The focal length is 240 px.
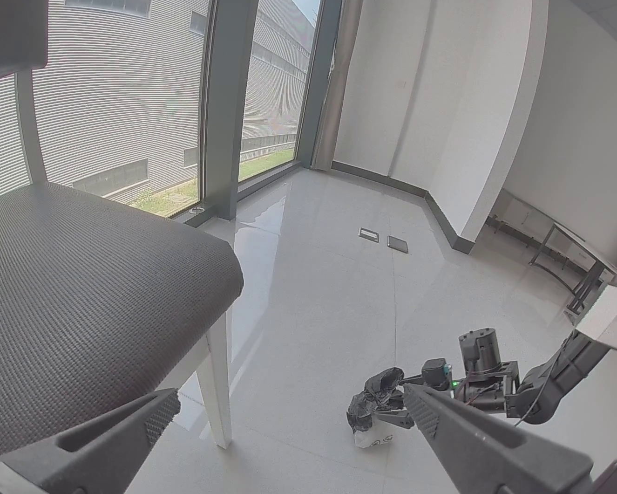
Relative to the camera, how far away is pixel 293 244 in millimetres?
1057

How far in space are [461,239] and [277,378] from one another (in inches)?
57.48

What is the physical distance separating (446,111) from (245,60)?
2.13 metres

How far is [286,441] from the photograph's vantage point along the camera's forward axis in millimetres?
394

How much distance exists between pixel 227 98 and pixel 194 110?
15.2 cm

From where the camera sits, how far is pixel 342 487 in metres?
0.33

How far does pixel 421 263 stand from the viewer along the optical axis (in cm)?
118.2

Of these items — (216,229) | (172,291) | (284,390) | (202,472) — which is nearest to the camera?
(172,291)

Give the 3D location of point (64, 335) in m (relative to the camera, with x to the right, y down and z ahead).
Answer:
(-0.103, 0.036, 0.067)

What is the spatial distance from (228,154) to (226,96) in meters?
0.24

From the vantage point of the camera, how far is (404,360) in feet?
2.11

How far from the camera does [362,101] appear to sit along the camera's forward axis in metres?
2.23

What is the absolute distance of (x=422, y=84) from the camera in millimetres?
2028

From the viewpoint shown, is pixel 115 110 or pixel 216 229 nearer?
pixel 115 110

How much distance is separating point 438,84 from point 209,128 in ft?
7.42

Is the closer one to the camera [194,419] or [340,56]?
[194,419]

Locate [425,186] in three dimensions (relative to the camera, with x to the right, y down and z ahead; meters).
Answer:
(1.266, -0.664, 2.488)

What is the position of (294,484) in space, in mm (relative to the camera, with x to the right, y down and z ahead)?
(-14, 438, 321)

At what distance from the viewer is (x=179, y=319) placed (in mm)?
103

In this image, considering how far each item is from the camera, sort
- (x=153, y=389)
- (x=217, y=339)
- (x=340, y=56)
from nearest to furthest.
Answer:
1. (x=153, y=389)
2. (x=217, y=339)
3. (x=340, y=56)

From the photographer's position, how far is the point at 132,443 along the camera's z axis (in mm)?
48

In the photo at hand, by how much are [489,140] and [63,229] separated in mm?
1904

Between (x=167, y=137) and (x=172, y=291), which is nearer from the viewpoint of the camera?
(x=172, y=291)
